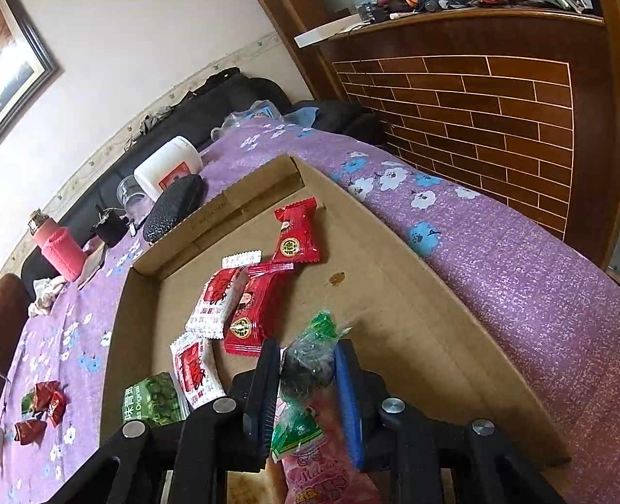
further back: the point at (102, 125) or the point at (476, 367) = the point at (102, 125)
camera depth of the green candy at (308, 362) = 111 millimetres
the point at (151, 67) depth beyond the point at (218, 446) = 1206 millimetres
farthest of the point at (100, 74) and the point at (424, 382) = the point at (100, 74)
distance from camera to the point at (294, 177) = 291 millimetres
3D dist the point at (151, 67) to the green candy at (308, 362) = 1804 millimetres
